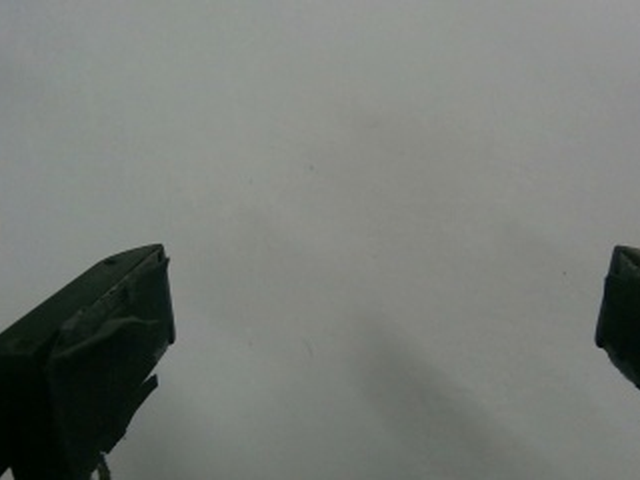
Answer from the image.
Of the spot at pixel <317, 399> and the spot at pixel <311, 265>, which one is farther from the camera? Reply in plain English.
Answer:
Of the spot at pixel <311, 265> and the spot at pixel <317, 399>, the more remote from the camera is the spot at pixel <311, 265>.
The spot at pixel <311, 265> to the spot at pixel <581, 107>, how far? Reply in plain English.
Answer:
The real-world distance between the spot at pixel <311, 265> and the spot at pixel <581, 107> is approximately 15.1cm.
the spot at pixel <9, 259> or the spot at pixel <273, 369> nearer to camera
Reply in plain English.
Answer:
Out of the spot at pixel <9, 259> and the spot at pixel <273, 369>, closest to the camera is the spot at pixel <273, 369>.
